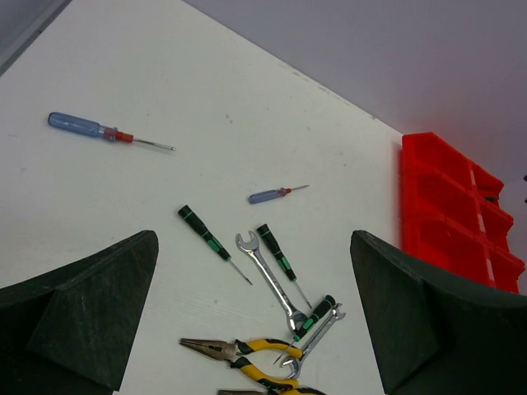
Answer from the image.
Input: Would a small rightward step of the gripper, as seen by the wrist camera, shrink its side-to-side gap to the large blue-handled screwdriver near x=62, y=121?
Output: no
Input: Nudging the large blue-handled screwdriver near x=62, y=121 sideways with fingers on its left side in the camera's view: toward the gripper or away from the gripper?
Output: toward the gripper
